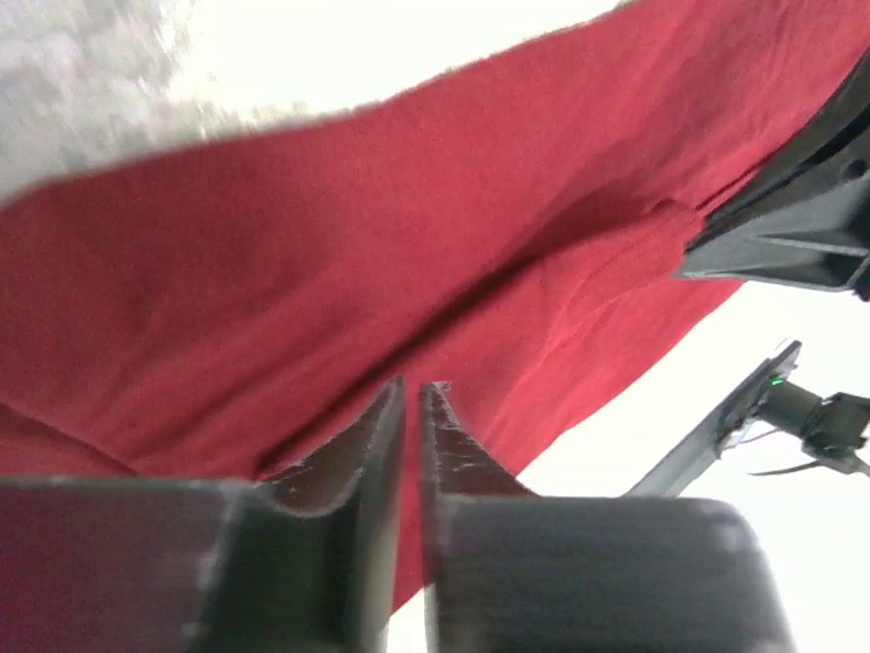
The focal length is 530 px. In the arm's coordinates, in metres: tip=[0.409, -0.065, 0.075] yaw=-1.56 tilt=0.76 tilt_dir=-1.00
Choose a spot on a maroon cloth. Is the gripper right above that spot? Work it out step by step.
Maroon cloth: at (210, 302)
Spot straight below the gripper: (312, 314)
Error right in the image ≈ -0.034 m
Error up in the image ≈ 0.015 m
Image right, in the arm's axes = (cos(yaw), sin(yaw)) = (cos(-1.56), sin(-1.56)) = (0.011, -1.000)
Image up, in the arm's axes = (-sin(yaw), cos(yaw)) = (1.000, 0.011)
Move = error right × image right + error up × image up = -0.034 × (0.011, -1.000) + 0.015 × (1.000, 0.011) = (0.015, 0.034) m
Goal = tip + move = (0.409, -0.065) + (0.015, 0.034) = (0.424, -0.031) m
Distance to move = √(0.015² + 0.034²) = 0.037 m
Lined up (within 0.02 m)? 0.037 ≥ 0.02, so no
